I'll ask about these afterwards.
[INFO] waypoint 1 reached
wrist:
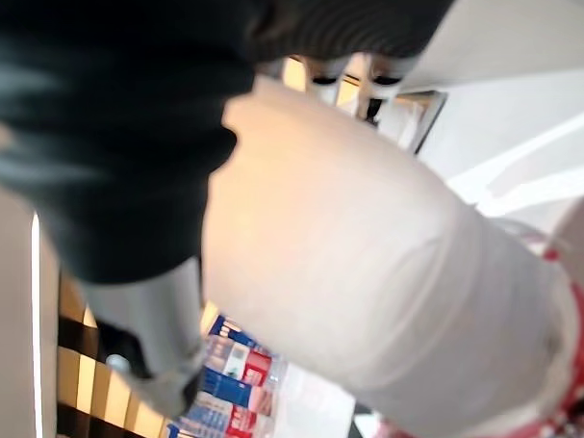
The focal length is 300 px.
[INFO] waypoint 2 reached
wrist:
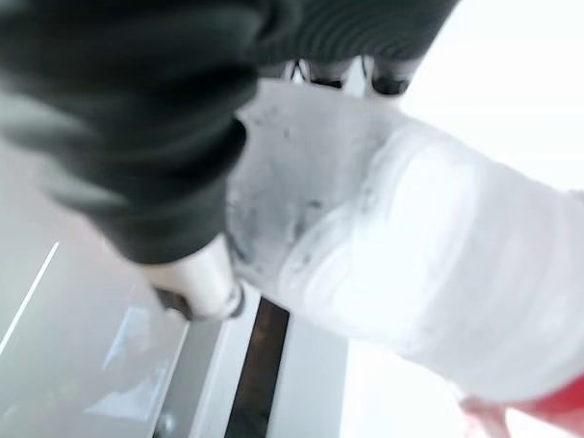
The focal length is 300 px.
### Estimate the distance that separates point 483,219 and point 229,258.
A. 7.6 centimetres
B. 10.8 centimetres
A

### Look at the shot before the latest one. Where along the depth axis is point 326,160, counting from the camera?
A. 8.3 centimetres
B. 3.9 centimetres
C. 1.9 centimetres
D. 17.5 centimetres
A

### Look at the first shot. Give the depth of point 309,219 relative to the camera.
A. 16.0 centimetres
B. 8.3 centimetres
B

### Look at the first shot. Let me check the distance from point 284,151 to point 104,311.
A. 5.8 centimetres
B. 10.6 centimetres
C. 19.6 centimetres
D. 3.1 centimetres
A

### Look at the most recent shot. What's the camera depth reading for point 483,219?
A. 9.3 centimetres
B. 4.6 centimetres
A

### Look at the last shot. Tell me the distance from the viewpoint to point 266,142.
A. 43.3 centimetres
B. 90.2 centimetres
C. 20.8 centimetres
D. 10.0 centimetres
D

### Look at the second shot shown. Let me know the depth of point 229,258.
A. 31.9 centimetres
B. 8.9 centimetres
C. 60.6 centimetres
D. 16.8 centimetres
B

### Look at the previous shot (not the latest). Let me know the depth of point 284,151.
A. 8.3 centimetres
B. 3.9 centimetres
A

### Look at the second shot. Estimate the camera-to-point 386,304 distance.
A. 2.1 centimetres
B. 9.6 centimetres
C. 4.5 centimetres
B

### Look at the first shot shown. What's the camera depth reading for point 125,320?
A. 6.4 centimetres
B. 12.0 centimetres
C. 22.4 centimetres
A

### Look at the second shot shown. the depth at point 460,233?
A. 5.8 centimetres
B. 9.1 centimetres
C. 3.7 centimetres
B

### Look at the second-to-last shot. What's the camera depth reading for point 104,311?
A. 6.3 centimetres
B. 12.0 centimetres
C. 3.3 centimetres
A

